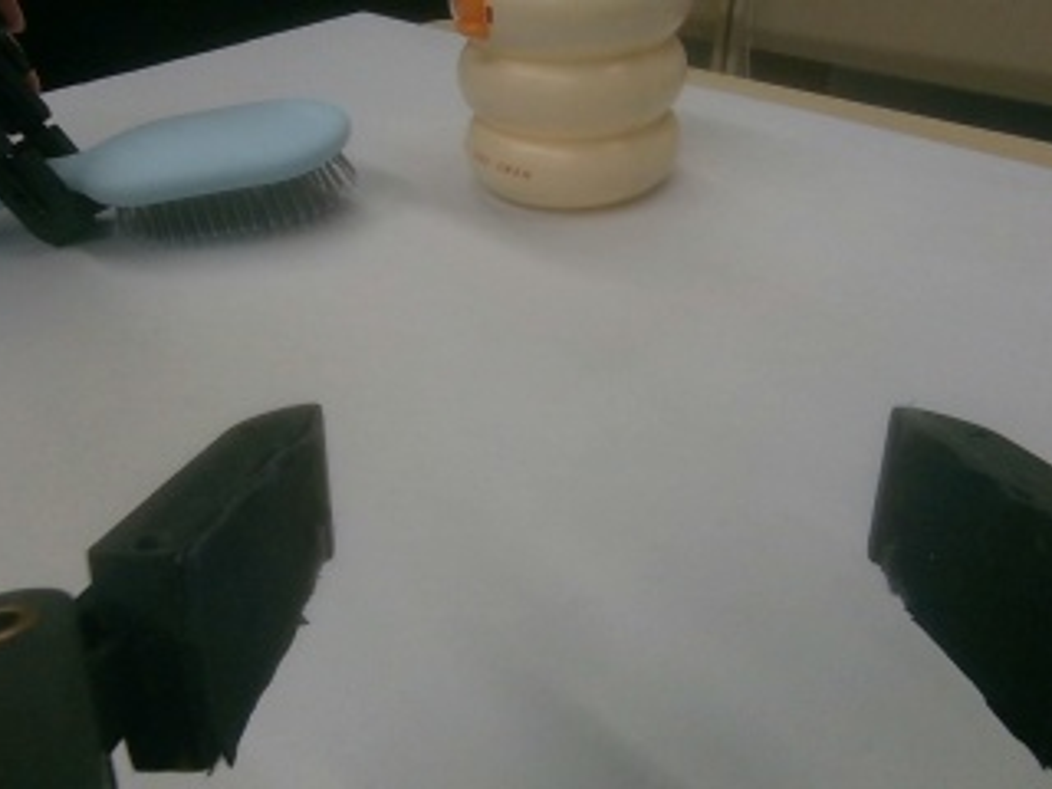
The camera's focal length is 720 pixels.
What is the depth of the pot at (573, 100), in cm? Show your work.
Actual size ≈ 8.8 cm
Opposite edges: (471, 105), (672, 105)
Size in pixels = 672 - 471 = 201 px
Depth = focal length × actual size / size in pixels = 720 × 8.8 / 201 = 31.5 cm
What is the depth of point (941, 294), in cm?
27.5
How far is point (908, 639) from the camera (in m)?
0.167
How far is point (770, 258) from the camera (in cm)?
29.8
